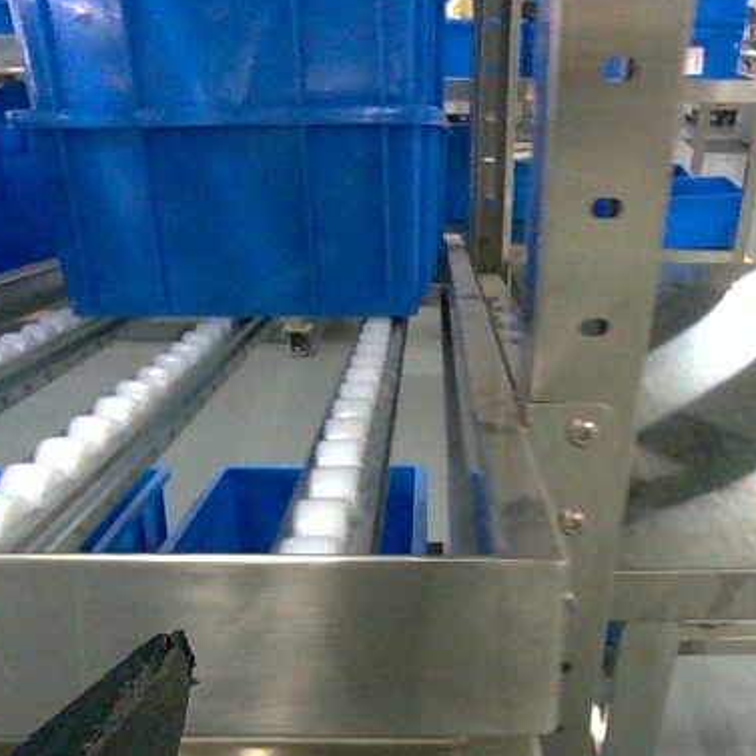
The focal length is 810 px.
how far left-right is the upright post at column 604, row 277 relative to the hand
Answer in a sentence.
Measured sideways from the fingers, the position of the upright post at column 604, row 277 is 5.4 cm right.
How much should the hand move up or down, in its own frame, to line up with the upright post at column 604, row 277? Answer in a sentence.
The up/down offset of the upright post at column 604, row 277 from the tool axis, in the gripper's own frame, is 2.3 cm down.
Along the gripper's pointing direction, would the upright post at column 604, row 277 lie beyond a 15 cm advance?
yes
